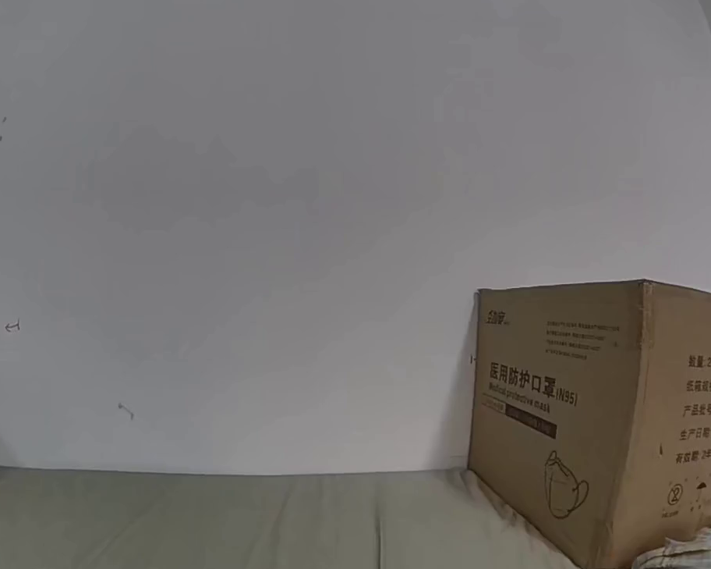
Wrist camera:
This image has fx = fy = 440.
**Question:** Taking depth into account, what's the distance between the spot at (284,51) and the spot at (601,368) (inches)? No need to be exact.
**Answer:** 43

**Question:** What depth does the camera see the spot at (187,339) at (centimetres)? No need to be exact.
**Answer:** 104

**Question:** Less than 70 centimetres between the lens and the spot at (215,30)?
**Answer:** no

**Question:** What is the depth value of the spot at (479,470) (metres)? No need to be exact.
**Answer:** 1.08

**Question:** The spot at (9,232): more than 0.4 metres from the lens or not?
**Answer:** yes

